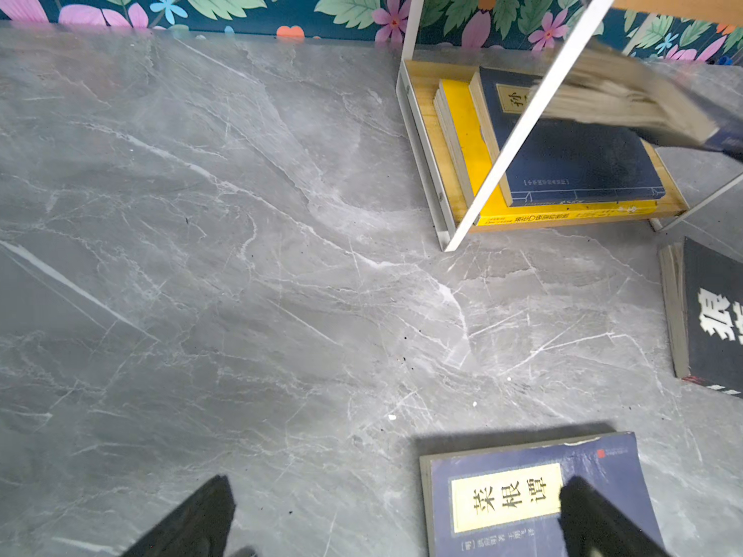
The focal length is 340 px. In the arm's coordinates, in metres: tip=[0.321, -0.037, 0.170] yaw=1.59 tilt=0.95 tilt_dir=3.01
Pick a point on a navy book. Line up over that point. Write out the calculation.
Navy book: at (577, 155)
Spot straight below the gripper: (355, 489)
Error right in the image ≈ 0.189 m
Error up in the image ≈ 0.265 m
Image right, in the arm's axes = (cos(yaw), sin(yaw)) = (cos(1.59), sin(1.59)) = (-0.019, 1.000)
Image up, in the arm's axes = (-sin(yaw), cos(yaw)) = (-1.000, -0.019)
Move = error right × image right + error up × image up = 0.189 × (-0.019, 1.000) + 0.265 × (-1.000, -0.019) = (-0.269, 0.184) m
Target = tip + move = (0.321, -0.037) + (-0.269, 0.184) = (0.052, 0.147) m
Distance to move = √((-0.269)² + 0.184²) = 0.326 m
Lined up before the move (within 0.02 m)? 0.326 ≥ 0.02, so no
